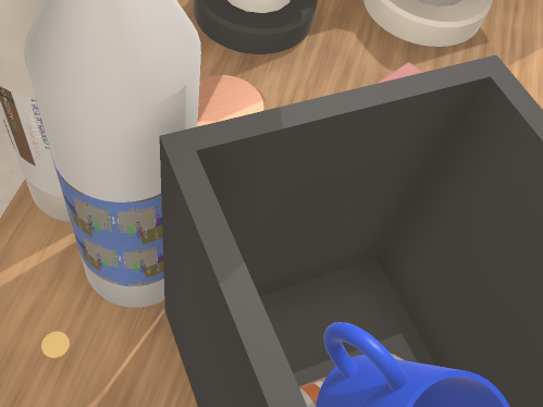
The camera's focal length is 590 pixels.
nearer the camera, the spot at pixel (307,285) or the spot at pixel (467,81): The spot at pixel (467,81)
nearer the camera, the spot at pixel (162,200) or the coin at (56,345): The spot at pixel (162,200)
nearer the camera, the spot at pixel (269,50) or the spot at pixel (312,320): The spot at pixel (312,320)
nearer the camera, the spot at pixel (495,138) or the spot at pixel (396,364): The spot at pixel (396,364)
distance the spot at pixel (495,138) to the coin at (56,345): 34 cm
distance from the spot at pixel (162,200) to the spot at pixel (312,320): 20 cm
